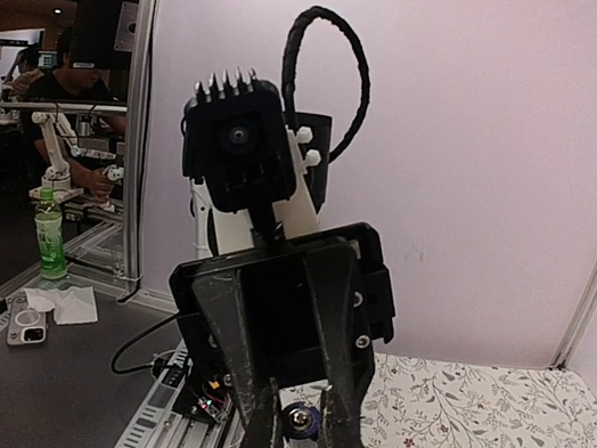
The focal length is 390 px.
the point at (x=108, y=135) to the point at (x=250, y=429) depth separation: 76.6cm
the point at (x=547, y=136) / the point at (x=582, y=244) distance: 26.1cm
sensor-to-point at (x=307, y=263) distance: 15.7cm
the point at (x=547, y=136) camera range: 63.0cm
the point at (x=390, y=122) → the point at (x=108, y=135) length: 64.5cm
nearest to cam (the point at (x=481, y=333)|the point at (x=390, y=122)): the point at (x=390, y=122)
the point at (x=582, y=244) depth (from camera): 68.8cm
